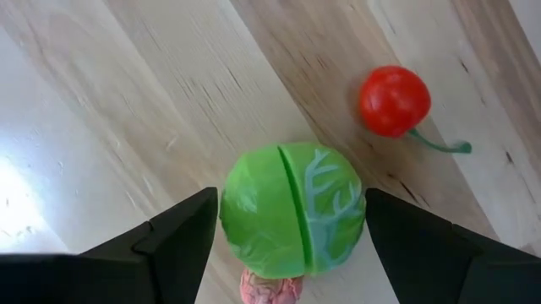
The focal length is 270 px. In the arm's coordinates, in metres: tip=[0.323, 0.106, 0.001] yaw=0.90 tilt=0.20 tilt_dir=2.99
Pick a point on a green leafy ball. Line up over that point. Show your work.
Green leafy ball: at (292, 206)
Where the gripper would land: (298, 202)
Error right in the picture: about -0.001 m
Error up in the picture: about 0.007 m
Picture right, in the arm's axes = (cos(yaw), sin(yaw)) = (cos(0.90), sin(0.90)) = (0.622, 0.783)
Picture up, in the arm's axes = (-sin(yaw), cos(yaw)) = (-0.783, 0.622)
Move = error right * picture right + error up * picture up = -0.001 * (0.622, 0.783) + 0.007 * (-0.783, 0.622) = (-0.006, 0.004) m
Goal = tip + move = (0.323, 0.106) + (-0.006, 0.004) = (0.317, 0.110) m
Distance to move = sqrt((-0.006)^2 + 0.004^2) = 0.007 m
Lined up before moving (within 0.02 m)? 0.007 < 0.02, so yes
